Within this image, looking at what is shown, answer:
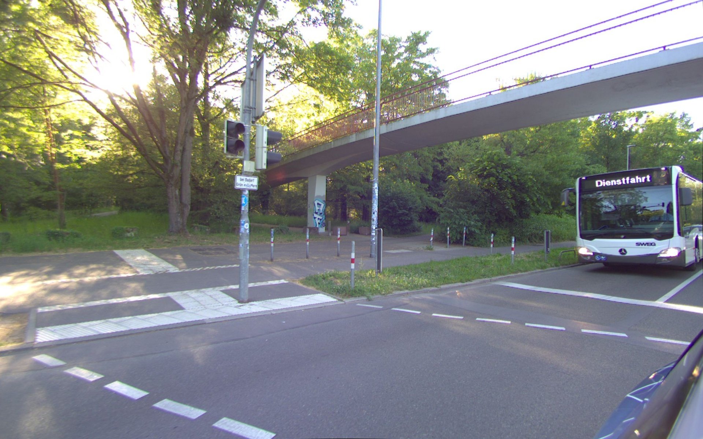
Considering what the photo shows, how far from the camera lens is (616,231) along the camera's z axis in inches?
416

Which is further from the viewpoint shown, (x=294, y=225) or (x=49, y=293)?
(x=294, y=225)

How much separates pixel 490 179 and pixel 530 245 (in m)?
3.84

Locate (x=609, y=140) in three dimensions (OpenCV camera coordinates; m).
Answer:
(30.64, -8.40, 42.38)

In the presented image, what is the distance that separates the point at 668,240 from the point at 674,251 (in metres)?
0.34

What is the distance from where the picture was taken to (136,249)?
12221mm

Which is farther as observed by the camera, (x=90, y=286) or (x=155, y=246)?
(x=155, y=246)

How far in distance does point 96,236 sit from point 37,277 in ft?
28.9

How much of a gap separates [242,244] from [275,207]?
46.9m

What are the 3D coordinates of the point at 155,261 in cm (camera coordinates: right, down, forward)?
(-531, 122, 1007)

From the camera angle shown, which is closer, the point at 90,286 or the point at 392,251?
the point at 90,286

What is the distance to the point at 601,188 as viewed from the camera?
11.0m

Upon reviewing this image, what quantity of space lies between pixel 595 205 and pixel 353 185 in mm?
16769

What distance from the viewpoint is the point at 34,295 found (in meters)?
6.19

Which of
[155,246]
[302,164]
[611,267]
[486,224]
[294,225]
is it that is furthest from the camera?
[294,225]

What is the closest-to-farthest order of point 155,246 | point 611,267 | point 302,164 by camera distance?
point 611,267 < point 155,246 < point 302,164

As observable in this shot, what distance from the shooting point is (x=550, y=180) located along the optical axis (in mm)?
20299

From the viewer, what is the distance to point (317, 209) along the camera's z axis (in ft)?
80.2

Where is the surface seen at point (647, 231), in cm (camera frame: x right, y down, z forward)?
(826, 43, 998)

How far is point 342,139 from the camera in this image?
64.5ft

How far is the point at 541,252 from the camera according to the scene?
14946 millimetres

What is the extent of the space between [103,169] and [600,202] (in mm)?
26125

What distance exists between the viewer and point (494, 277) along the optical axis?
935 centimetres
